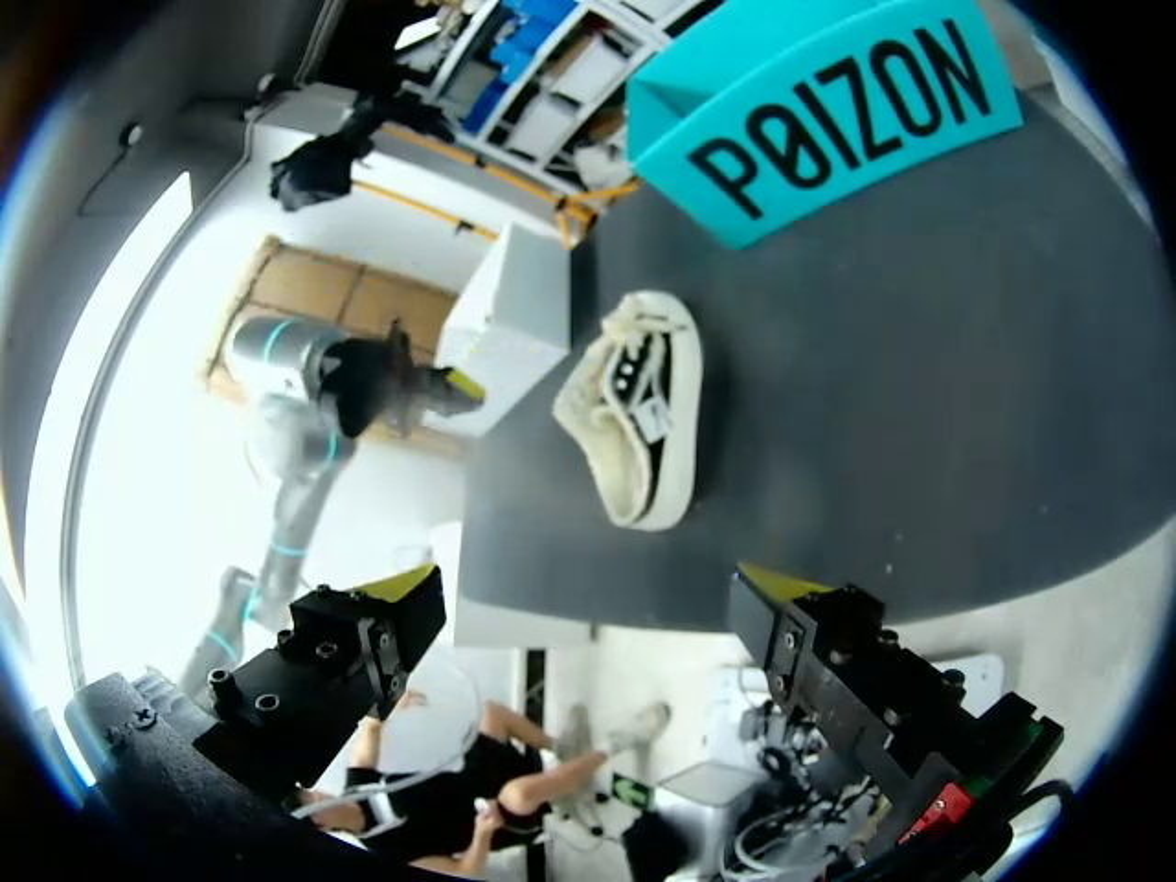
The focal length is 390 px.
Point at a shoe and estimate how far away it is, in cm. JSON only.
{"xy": [627, 405], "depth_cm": 33.2}
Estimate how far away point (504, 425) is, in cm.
77.2
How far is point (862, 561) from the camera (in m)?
0.20
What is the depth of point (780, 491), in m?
0.27
